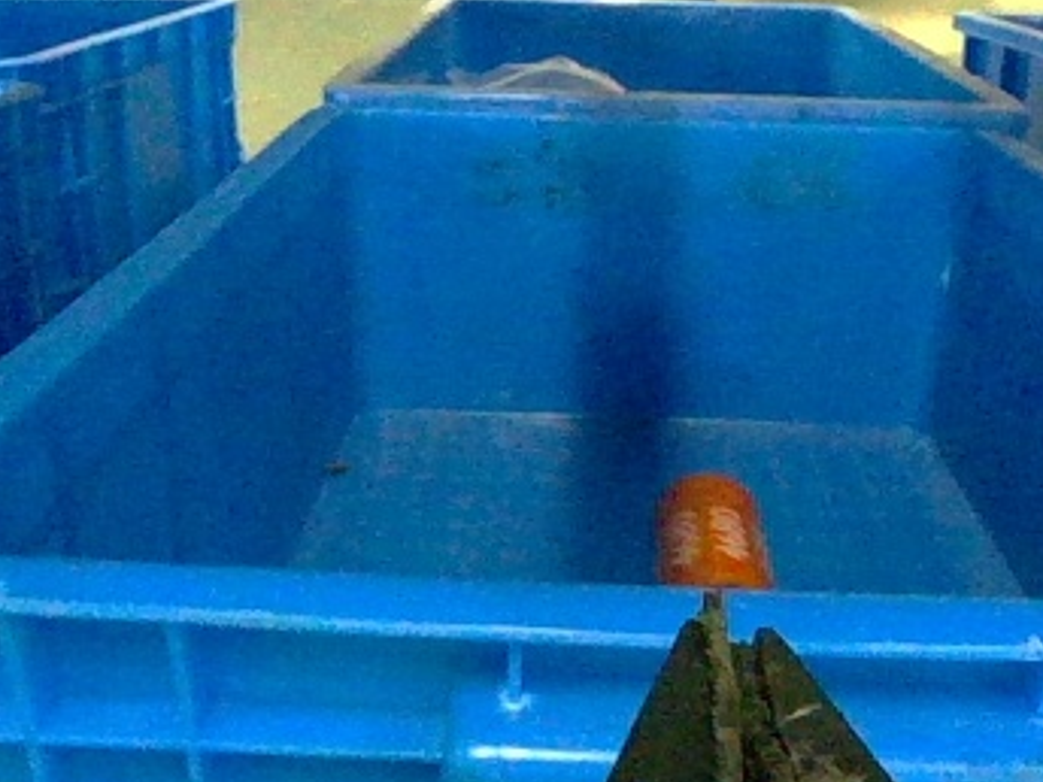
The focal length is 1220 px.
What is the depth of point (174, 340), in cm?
34.4
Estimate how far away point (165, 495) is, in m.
0.34
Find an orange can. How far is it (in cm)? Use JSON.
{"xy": [710, 510], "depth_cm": 47.0}
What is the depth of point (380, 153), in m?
0.57
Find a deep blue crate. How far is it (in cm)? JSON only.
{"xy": [332, 486], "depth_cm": 55.5}
